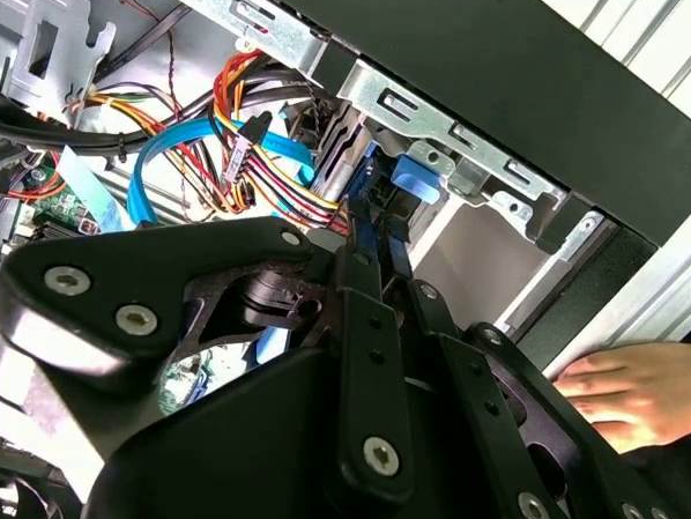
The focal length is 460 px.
Taking depth into account, what's the distance between the point at (401,209) and the point at (304,80)? Tell me briefly.
=> About 97 millimetres, straight-line.
Give me the depth of the point at (304,80). Tell me briefly.
=> 221 millimetres from the camera.
Say the depth of the point at (465,192). Tell me briefly.
=> Roughly 165 millimetres from the viewpoint.
Please give distance of the point at (465,192) from the point at (571,79). Answer in a sentence.
=> I get 49 millimetres.
Is the point at (218,178) more in the foreground than the point at (571,79)? Yes or no?
=> No
